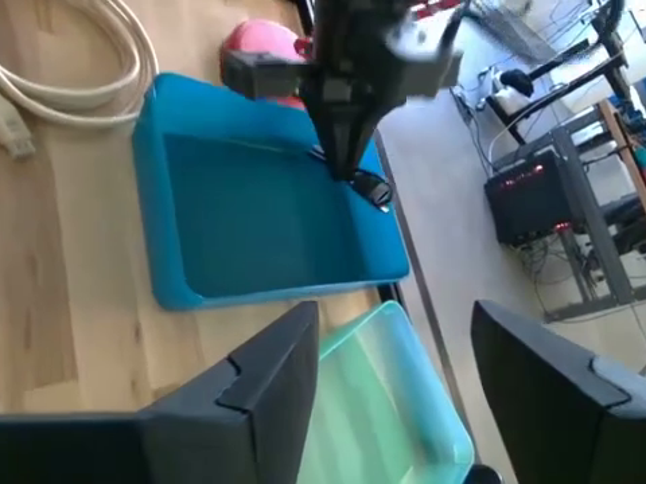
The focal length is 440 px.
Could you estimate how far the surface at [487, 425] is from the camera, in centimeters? 200.9 centimeters
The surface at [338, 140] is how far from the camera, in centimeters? 34.4 centimeters
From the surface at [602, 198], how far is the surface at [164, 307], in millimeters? 3173 millimeters
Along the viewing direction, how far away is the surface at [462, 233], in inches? 97.6 inches
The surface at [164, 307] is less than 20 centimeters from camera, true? no
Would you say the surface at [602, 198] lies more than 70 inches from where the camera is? yes
